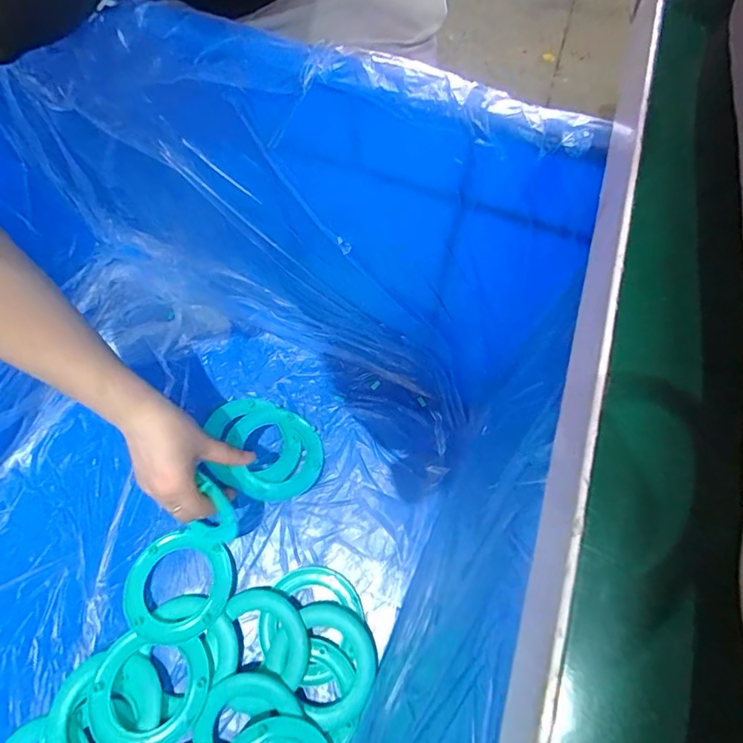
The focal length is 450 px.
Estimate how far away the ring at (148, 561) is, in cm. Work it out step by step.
Edges: (179, 532), (179, 644)
True size: about 11.5 cm
Apparent size = 644 - 532 = 112 px
Distance = focal length * true size / apparent size = 450 * 11.5 / 112 = 46.2 cm
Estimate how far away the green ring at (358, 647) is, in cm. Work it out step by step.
Edges: (324, 602), (329, 734)
True size: about 13.1 cm
Apparent size = sqrt((329 - 324)^2 + (734 - 602)^2) = 132 px
Distance = focal length * true size / apparent size = 450 * 13.1 / 132 = 44.7 cm
